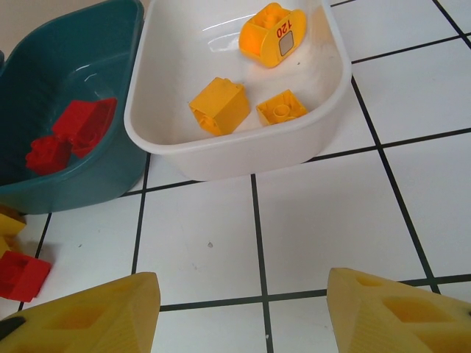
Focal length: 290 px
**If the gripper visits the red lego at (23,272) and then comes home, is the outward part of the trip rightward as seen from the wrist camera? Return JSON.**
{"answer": "no"}

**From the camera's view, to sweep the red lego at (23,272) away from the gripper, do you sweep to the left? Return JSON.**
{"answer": "yes"}

